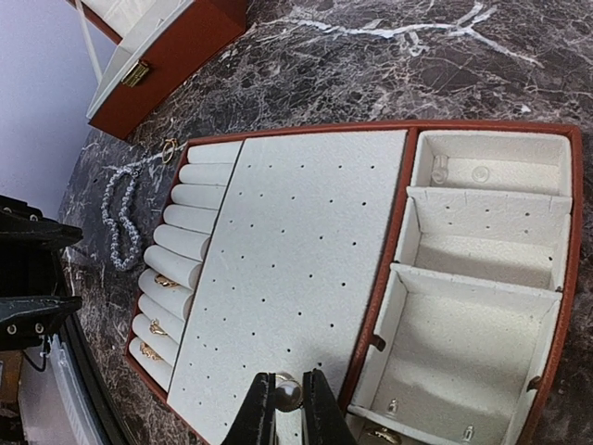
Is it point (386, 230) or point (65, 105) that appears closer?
point (386, 230)

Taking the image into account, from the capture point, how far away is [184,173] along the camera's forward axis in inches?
7.67

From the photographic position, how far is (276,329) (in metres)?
0.116

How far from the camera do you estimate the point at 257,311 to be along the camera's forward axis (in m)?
0.125

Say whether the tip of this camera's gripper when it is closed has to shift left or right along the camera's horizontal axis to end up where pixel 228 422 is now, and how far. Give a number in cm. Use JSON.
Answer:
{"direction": "left", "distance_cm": 2.5}

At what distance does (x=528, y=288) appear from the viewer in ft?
0.228

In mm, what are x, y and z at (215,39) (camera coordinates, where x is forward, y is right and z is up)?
(263, -69, 175)

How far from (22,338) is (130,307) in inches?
3.93

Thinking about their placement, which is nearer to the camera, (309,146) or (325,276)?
(325,276)

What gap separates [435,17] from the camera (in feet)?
0.452

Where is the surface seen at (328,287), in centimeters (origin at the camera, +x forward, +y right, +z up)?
(10.9, 1.4, -2.3)

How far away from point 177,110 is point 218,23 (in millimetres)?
95

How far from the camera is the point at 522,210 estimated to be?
0.077m

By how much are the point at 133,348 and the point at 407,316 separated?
168 mm

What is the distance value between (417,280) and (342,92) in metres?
0.113

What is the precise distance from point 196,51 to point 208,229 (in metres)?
0.209

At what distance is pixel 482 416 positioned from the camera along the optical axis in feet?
0.253

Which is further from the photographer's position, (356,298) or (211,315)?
(211,315)

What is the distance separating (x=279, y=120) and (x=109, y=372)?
0.259 metres

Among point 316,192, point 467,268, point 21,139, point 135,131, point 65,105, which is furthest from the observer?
point 65,105

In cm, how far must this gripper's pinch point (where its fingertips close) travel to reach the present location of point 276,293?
3.8

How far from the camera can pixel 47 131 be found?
553 millimetres

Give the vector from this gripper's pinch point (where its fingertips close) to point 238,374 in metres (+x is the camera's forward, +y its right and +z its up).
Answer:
(0.027, -0.021, -0.010)

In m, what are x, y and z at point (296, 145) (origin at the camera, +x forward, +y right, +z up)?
(0.139, 0.004, 0.035)

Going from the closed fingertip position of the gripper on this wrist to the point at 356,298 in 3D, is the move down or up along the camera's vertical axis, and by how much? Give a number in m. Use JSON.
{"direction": "up", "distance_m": 0.027}

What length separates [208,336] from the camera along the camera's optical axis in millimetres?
138

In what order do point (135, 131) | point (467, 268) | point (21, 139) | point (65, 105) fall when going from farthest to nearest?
point (65, 105) > point (21, 139) > point (135, 131) > point (467, 268)
